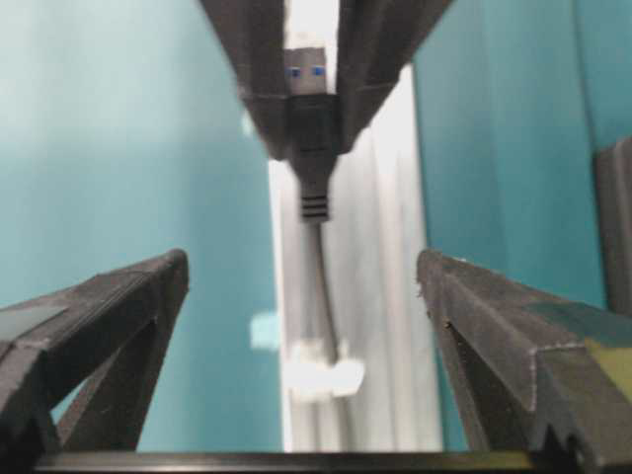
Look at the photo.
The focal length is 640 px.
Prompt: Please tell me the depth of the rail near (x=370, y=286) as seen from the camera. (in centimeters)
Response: 26.9

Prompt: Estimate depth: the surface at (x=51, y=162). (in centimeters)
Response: 28.2

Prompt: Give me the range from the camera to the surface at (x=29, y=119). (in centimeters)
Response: 28.3

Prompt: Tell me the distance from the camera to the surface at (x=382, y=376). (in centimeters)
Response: 26.3

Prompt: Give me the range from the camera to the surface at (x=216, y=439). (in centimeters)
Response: 27.0

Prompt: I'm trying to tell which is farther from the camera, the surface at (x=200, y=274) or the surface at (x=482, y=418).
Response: surface at (x=200, y=274)

